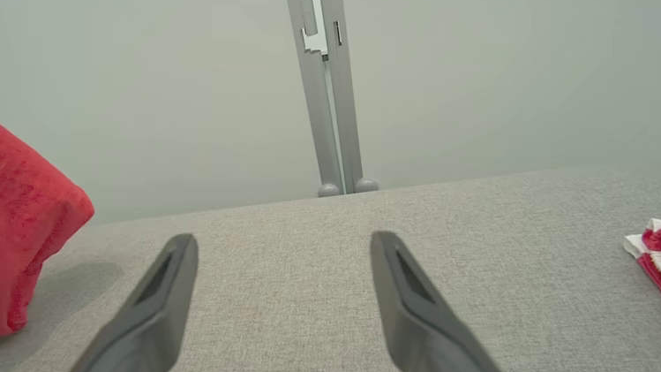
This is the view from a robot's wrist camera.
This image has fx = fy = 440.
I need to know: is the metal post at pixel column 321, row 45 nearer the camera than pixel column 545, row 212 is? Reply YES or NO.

NO

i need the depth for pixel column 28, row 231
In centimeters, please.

~32 centimeters

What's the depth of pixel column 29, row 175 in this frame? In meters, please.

~0.32 meters

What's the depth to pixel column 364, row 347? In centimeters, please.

~27 centimeters

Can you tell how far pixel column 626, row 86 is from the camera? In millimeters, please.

~691 millimeters

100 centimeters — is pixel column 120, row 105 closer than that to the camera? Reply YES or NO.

YES

